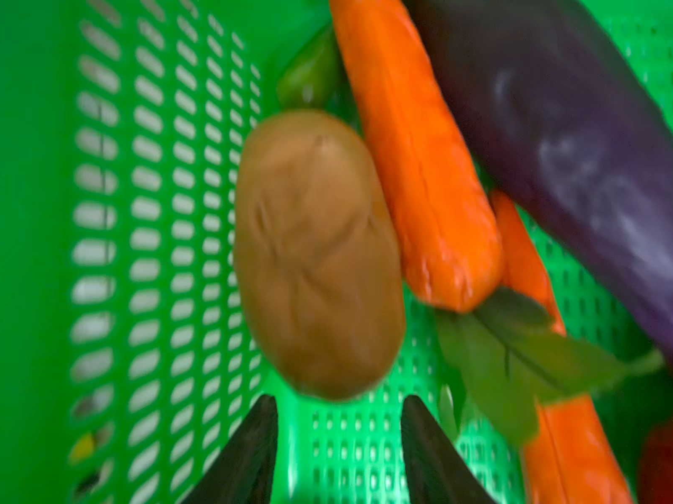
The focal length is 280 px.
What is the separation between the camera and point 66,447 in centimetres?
6.0

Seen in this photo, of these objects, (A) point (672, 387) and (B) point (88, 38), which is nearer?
(B) point (88, 38)

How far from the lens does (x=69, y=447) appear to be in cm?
6.1

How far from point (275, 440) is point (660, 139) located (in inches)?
5.89

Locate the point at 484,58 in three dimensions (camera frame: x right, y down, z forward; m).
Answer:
(0.051, -0.062, 0.095)

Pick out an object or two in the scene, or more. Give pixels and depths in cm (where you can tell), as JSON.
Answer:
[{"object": "carrot", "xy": [418, 174], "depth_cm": 9.1}, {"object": "brown potato", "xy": [317, 253]}, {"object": "purple aubergine", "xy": [584, 174], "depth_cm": 8.9}]

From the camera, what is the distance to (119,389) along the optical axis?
2.81 inches

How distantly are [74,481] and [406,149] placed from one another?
0.12 m

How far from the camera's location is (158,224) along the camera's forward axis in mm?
83

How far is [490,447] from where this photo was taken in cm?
12.1

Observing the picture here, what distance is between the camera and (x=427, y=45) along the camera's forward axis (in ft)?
0.35

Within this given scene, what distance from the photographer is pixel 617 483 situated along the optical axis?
0.09m

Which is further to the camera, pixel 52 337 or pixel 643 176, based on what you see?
pixel 643 176

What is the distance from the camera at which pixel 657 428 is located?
0.378 feet

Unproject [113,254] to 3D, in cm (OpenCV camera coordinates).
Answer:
(-5.5, 0.1, 7.0)

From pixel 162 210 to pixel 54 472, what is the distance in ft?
0.20

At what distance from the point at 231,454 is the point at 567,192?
0.405 feet

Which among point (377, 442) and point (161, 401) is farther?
point (377, 442)
